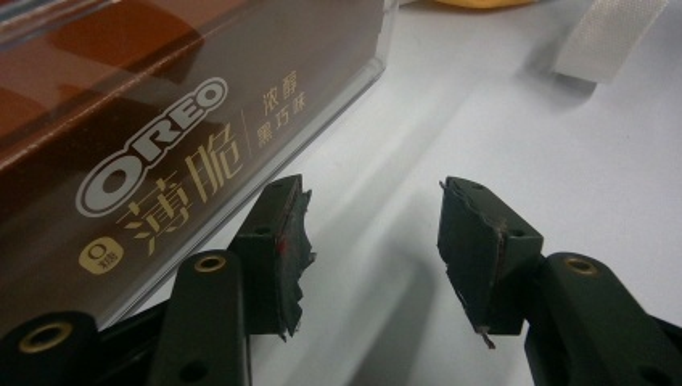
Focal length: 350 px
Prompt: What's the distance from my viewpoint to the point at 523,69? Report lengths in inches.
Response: 6.9 inches

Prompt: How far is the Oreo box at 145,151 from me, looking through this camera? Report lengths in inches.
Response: 2.9 inches

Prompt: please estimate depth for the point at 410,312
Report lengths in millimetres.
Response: 107 millimetres

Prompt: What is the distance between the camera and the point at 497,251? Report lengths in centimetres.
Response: 6.8 centimetres

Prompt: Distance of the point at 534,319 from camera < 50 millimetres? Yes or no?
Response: no

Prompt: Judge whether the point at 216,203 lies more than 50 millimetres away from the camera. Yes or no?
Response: yes

